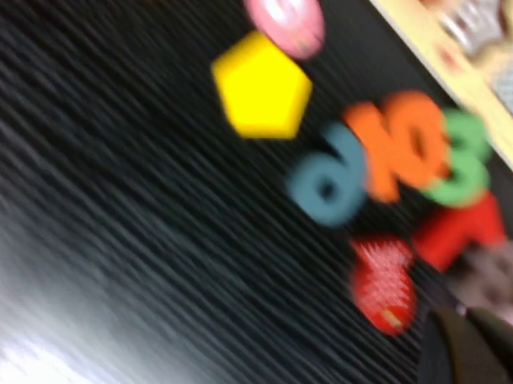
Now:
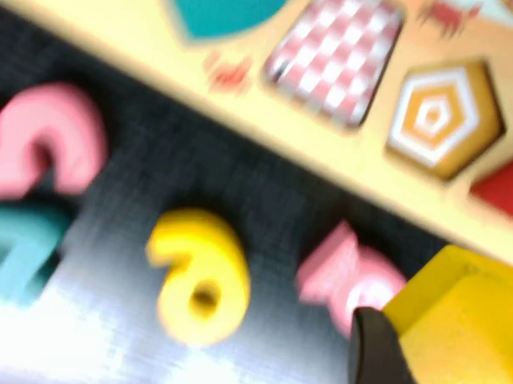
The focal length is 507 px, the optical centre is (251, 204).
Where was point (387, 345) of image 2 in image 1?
on the gripper
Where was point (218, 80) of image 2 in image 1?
out of view
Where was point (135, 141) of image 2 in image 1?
out of view
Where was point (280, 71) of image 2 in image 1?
out of view
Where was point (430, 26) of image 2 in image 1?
out of view
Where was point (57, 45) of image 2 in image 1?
out of view
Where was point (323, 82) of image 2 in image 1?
out of view
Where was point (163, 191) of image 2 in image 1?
out of view
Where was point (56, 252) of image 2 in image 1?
out of view
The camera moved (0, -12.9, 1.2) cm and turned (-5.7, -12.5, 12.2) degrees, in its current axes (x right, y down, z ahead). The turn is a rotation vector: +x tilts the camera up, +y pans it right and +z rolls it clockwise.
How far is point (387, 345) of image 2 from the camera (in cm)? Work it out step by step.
Same point in image 1: it moves with the camera, so can't triangulate
Depth by eye ~ 9.2 cm
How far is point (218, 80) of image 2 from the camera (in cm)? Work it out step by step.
Same point in image 1: out of view, so can't triangulate
Depth by eye ~ 14.5 cm
